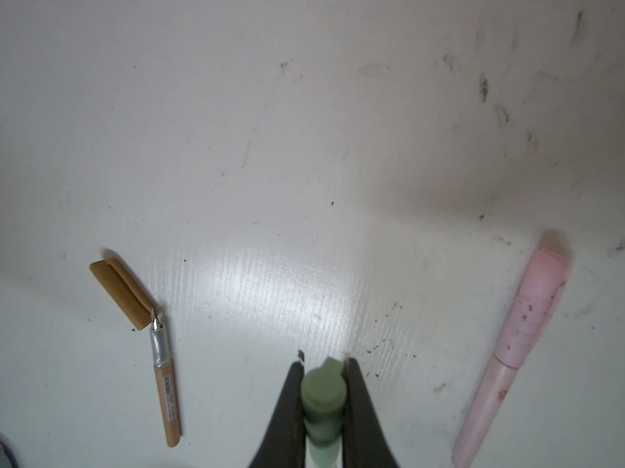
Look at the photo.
[request] How much farther into the scene does the surface at (527, 211) lie than the capped grey-green pen at (322, 389) in centimeters?
[reply] ~4.5 cm
[request] I want to know how far the pink pen at (521, 336) is from the camera. Answer in centimeters.
[reply] ~12.7 cm
[request] Along the viewing direction, how far away is the surface at (222, 210) in centimeters?
[reply] ~16.7 cm
[request] Let me check the distance from the surface at (222, 210) to the capped grey-green pen at (322, 389). Answer in centimeters.
[reply] ~12.2 cm
[request] Find the depth of the surface at (211, 250). Answer in centimeters.
[reply] ~17.7 cm
[request] Estimate how far the surface at (247, 107) lies from the surface at (527, 211) in the physical scene. Answer in centimeters.
[reply] ~15.2 cm
[request] What's the z-distance of the surface at (209, 261) from the camera in centimeters?
[reply] ~18.0 cm
